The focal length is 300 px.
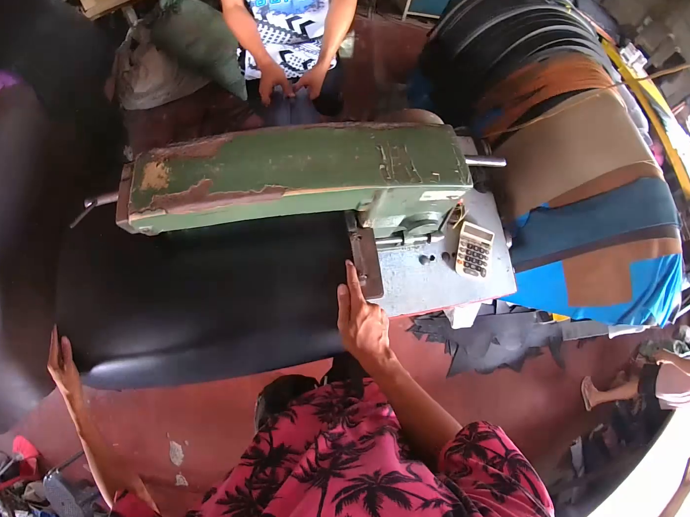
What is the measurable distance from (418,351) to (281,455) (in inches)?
45.05

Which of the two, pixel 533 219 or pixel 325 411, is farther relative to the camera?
pixel 533 219

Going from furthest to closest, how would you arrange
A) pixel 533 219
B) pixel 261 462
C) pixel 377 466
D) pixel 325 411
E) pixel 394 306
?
pixel 533 219
pixel 394 306
pixel 325 411
pixel 261 462
pixel 377 466

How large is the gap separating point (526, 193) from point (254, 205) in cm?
81.9

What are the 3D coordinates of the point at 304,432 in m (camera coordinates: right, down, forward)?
(-0.057, 0.258, 0.395)

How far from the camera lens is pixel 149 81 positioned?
117.8 centimetres

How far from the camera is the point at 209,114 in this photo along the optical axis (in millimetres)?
1496

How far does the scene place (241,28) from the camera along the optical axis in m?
0.586

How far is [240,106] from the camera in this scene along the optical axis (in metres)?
1.614

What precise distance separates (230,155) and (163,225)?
5.82 inches

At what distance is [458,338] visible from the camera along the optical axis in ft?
4.477

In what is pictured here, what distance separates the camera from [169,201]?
1.278ft

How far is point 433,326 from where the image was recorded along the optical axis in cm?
137.7

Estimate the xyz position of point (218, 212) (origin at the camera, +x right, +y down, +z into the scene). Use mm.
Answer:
(-182, -68, 407)

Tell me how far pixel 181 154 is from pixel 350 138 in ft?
0.888

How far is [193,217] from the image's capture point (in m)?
0.399

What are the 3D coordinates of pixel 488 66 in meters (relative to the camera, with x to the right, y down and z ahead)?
(0.508, -0.656, 0.805)

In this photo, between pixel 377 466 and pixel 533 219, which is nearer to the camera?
pixel 377 466

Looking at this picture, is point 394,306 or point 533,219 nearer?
point 394,306

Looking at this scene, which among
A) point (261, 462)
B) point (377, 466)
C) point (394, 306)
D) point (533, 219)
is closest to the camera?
point (377, 466)

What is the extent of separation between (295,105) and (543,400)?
81.26 inches

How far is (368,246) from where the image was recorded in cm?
54.1

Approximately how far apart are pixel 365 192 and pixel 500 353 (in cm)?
137.5
